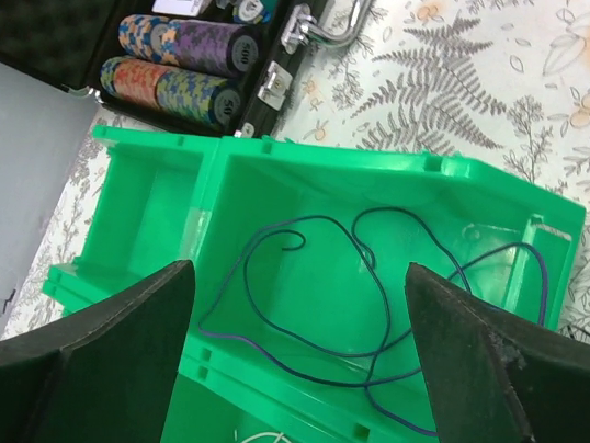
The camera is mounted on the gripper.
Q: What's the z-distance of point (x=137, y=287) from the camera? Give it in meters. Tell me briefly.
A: The distance from the camera to point (x=137, y=287) is 0.113 m.
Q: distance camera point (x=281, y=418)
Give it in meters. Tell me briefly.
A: Point (x=281, y=418) is at a depth of 0.189 m.
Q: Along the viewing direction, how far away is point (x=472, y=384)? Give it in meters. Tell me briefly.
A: In this image, the depth of point (x=472, y=384) is roughly 0.092 m.
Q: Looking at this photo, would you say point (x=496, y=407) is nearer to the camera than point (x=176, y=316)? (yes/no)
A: yes
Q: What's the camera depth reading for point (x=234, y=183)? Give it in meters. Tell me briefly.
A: Measured from the camera, point (x=234, y=183) is 0.246 m away.
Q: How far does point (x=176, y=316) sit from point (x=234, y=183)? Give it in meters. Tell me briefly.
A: Point (x=234, y=183) and point (x=176, y=316) sit about 0.125 m from each other.
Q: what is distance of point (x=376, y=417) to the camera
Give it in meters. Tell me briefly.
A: Measured from the camera, point (x=376, y=417) is 0.175 m away.
